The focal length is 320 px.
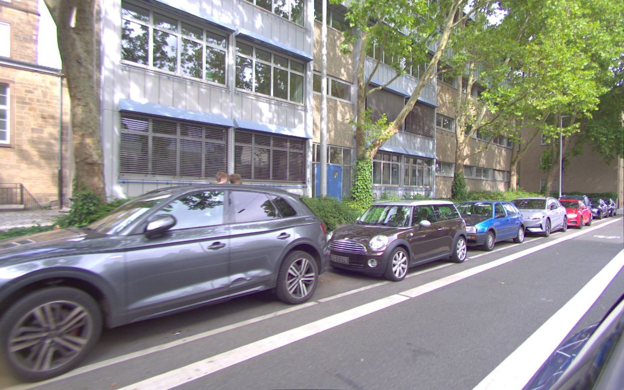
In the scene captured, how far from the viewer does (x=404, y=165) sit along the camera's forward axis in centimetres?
2183

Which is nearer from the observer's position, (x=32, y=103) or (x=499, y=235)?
(x=499, y=235)

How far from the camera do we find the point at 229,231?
3826 mm

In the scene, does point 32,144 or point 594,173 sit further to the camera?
point 594,173

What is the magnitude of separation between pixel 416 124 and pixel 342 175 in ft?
25.2

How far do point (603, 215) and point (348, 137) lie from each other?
19376 mm

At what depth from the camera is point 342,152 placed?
61.9 feet

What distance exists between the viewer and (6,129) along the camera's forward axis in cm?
1702

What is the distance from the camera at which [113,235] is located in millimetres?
3097

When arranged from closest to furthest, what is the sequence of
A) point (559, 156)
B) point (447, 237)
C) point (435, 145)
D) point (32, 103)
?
point (447, 237) < point (32, 103) < point (435, 145) < point (559, 156)

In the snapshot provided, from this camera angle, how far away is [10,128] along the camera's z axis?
16937mm

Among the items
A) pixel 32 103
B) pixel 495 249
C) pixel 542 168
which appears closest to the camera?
pixel 495 249

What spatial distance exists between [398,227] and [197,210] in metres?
3.72

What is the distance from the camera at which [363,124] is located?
545 inches

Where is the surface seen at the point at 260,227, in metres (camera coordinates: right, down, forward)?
(-0.62, 0.44, 4.18)

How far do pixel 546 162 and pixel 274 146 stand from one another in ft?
124

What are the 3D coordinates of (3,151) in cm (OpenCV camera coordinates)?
(-1586, -196, 1678)

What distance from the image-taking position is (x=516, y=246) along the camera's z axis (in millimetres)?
9577

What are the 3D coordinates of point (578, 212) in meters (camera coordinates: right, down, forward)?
(13.16, 0.97, 15.66)

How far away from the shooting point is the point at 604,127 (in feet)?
92.3

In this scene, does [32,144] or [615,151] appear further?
[615,151]

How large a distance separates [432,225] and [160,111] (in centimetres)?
961

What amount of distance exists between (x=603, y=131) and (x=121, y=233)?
3776 centimetres
